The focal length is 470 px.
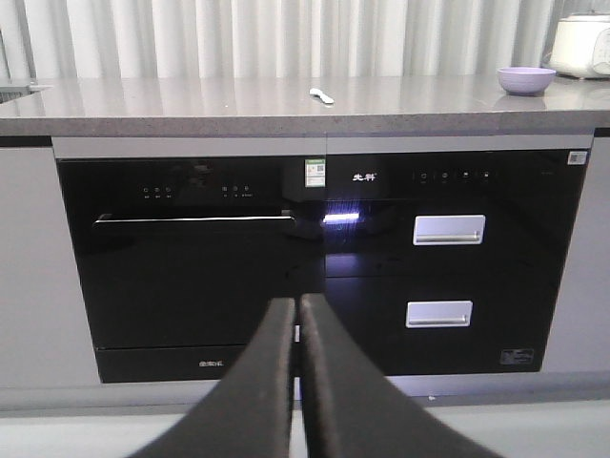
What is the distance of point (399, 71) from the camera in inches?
61.97

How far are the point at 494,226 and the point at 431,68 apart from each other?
68.5 cm

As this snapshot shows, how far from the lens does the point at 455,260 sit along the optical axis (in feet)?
3.760

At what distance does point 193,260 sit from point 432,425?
1075 millimetres

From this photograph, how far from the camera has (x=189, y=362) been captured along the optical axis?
1.228 metres

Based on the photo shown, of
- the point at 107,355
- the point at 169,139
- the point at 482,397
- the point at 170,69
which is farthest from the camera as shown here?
the point at 170,69

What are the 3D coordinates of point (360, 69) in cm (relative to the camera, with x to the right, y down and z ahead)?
(22.3, -46.6, 158.0)

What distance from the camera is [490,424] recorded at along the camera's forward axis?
1.262m

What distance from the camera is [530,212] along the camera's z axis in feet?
3.616

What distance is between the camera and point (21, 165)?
3.308 feet

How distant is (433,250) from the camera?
113.2 cm

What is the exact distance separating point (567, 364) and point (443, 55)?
3.287ft

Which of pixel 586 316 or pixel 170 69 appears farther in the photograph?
pixel 170 69

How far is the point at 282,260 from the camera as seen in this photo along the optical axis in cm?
112.2

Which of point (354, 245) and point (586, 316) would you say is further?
point (586, 316)

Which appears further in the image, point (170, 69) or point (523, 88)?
point (170, 69)

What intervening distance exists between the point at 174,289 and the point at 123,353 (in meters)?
0.238

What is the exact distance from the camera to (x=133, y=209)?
1.060m

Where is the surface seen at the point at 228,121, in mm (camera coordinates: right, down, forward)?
(-138, -183, 993)

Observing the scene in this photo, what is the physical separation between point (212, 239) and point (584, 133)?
0.852 m

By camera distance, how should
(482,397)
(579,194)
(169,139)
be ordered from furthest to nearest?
(482,397)
(579,194)
(169,139)

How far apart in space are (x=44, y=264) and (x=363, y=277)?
74.7 centimetres

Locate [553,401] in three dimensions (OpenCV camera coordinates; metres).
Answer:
(0.723, 0.536, 1.329)
